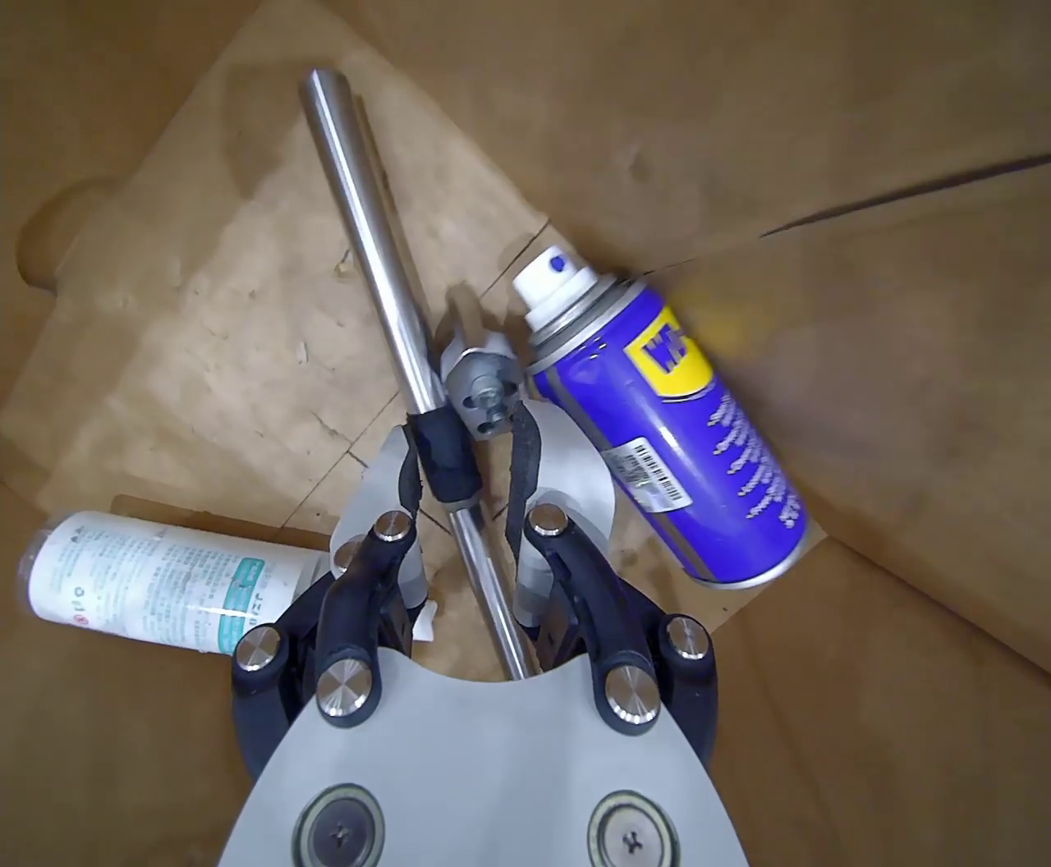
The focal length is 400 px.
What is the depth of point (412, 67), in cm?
11.5
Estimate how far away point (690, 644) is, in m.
0.067
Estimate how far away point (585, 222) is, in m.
0.117
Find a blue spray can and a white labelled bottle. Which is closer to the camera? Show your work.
Blue spray can: pixel (665, 428), depth ≈ 10.7 cm
White labelled bottle: pixel (157, 578), depth ≈ 13.2 cm
Depths: 10.7 < 13.2
Closer to the camera: blue spray can
